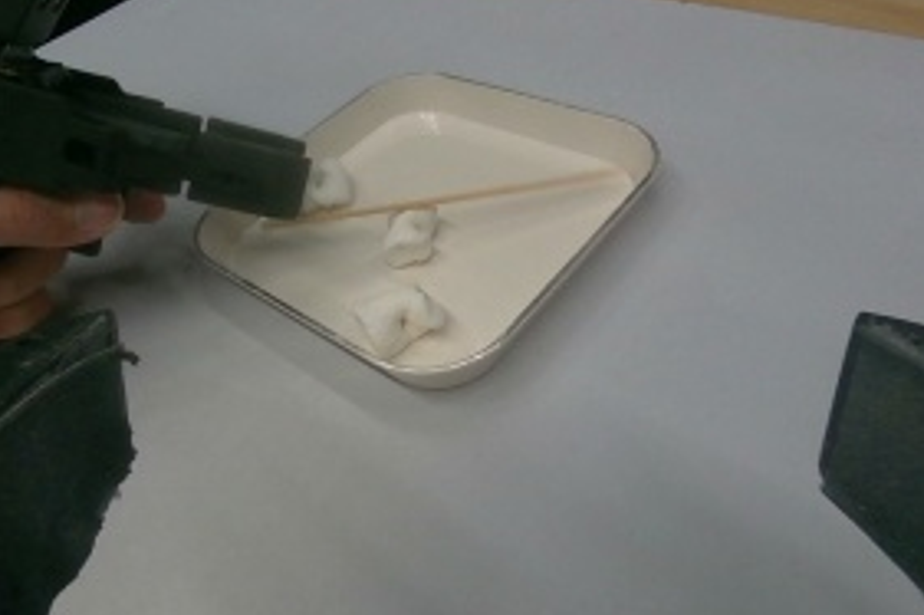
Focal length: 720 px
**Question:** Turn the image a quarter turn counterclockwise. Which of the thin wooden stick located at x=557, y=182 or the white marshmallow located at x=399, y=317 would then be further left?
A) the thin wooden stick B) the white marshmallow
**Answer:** A) the thin wooden stick

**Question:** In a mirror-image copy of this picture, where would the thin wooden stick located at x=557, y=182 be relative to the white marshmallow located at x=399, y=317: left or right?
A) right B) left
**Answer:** B) left

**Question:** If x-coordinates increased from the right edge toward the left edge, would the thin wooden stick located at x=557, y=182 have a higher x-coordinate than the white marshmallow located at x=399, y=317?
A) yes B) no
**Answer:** B) no

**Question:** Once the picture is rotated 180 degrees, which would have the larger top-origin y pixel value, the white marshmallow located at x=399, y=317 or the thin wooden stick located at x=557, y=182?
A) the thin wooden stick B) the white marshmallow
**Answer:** A) the thin wooden stick

